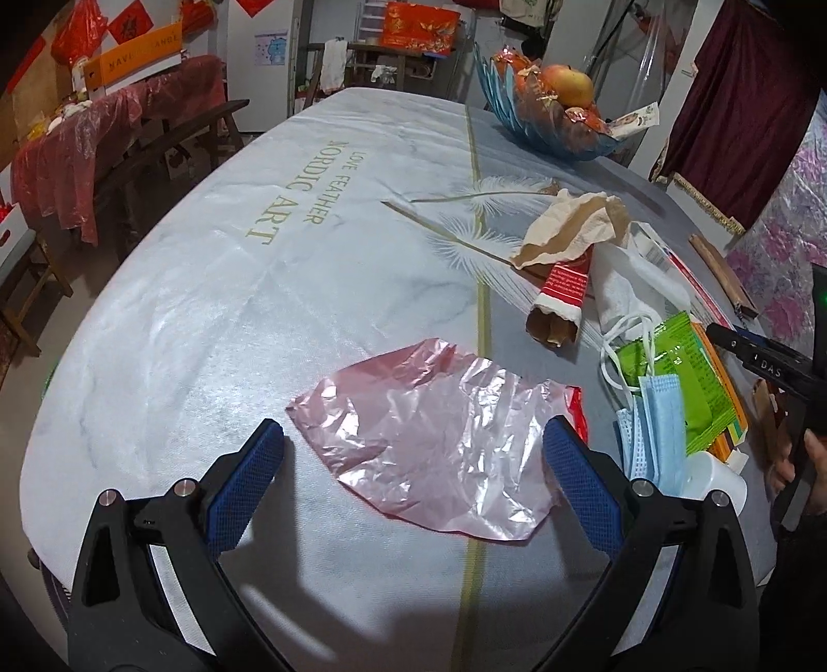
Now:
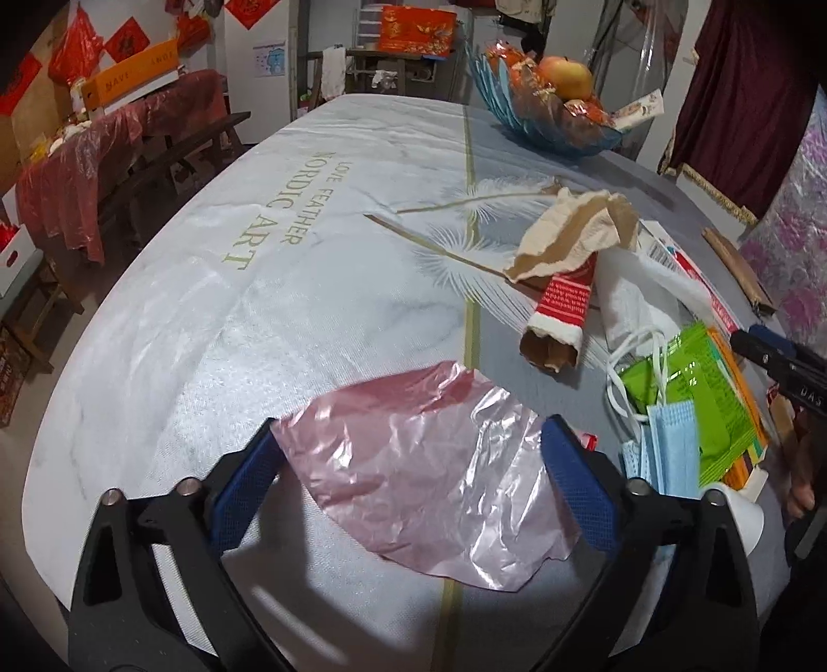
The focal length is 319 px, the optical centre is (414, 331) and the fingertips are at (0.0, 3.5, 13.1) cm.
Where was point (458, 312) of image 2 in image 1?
[471, 292]
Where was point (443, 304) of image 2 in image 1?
[457, 284]
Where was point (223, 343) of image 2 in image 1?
[251, 310]
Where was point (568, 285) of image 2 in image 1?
[569, 272]
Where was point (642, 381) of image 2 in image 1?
[631, 360]
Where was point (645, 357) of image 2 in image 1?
[633, 341]
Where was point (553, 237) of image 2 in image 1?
[556, 231]
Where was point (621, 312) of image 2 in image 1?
[613, 299]
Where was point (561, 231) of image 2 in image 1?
[562, 225]
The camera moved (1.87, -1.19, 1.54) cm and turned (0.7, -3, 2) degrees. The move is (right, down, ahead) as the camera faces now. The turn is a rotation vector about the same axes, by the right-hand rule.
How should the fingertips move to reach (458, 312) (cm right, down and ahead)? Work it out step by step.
Same point in image 1: (471, 292)
Lens distortion: small
Without the rotation = (471, 292) rotated by (-0.7, 3, -2) degrees = (487, 293)
Disparity in x = 487 - 458 = 29 px
Pixels from centre = 487 - 414 = 73 px
Depth = (focal length * move right - pixels from centre * move ahead) / disparity = (319 * 1.87 - 73 * 1.54) / 29 = (596.53 - 112.42) / 29 = 484.11 / 29 = 16.7 cm
Right of the camera = (x - centre x) * depth / focal length = (458 - 414) * 16.7 / 319 = 2.3 cm
Down from the camera = (y - centre y) * depth / focal length = (312 - 331) * 16.7 / 319 = -1.0 cm
From the fingertips = (right, down, depth) - fingertips = (2.3, -1.0, 16.7) - (0.0, 3.5, 13.1) = (2.3, -4.5, 3.6) cm
Between the fingers? no
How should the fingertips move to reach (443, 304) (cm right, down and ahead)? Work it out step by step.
Same point in image 1: (457, 284)
Lens distortion: small
Without the rotation = (457, 284) rotated by (-0.7, 3, -2) degrees = (472, 286)
Disparity in x = 472 - 443 = 29 px
Pixels from centre = 472 - 414 = 58 px
Depth = (focal length * move right - pixels from centre * move ahead) / disparity = (319 * 1.87 - 58 * 1.54) / 29 = (596.53 - 89.32) / 29 = 507.21 / 29 = 17.5 cm
Right of the camera = (x - centre x) * depth / focal length = (443 - 414) * 17.5 / 319 = 1.6 cm
Down from the camera = (y - centre y) * depth / focal length = (304 - 331) * 17.5 / 319 = -1.5 cm
From the fingertips = (right, down, depth) - fingertips = (1.6, -1.5, 17.5) - (0.0, 3.5, 13.1) = (1.6, -5.0, 4.4) cm
Between the fingers? no
